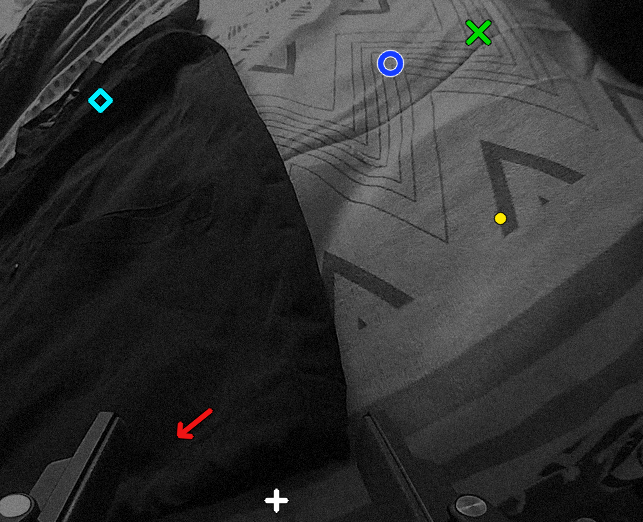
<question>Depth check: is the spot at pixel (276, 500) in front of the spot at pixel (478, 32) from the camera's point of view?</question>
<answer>yes</answer>
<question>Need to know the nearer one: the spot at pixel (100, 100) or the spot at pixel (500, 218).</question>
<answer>the spot at pixel (500, 218)</answer>
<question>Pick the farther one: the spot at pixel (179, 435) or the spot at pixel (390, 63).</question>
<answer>the spot at pixel (390, 63)</answer>
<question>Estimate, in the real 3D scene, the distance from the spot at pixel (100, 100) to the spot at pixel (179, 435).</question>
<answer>35.9 centimeters</answer>
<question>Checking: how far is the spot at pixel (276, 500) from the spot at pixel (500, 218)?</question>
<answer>12.7 centimeters</answer>
